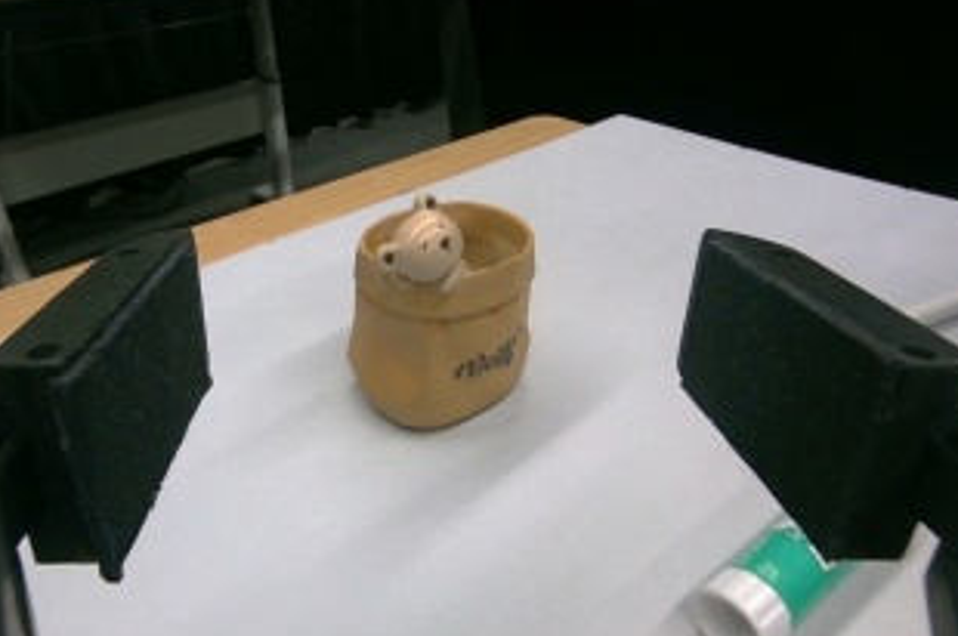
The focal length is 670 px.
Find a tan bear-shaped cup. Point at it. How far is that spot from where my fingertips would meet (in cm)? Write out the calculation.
Where the fingertips would meet: pixel (427, 274), depth: about 10.8 cm
Tan bear-shaped cup: pixel (446, 254), depth: about 25.2 cm
Forward = object depth - fingertip depth = 25.2 - 10.8 = 14.4 cm
Right of the fingertips: about 1.3 cm
Down from the fingertips: about -1.4 cm
Total distance = sqrt(forward^2 + right^2 + down^2) = sqrt(14.4^2 + 1.3^2 + (-1.4)^2) = 14.5 cm
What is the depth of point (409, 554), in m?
0.251
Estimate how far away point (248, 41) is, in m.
2.155
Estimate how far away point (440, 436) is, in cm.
30.2
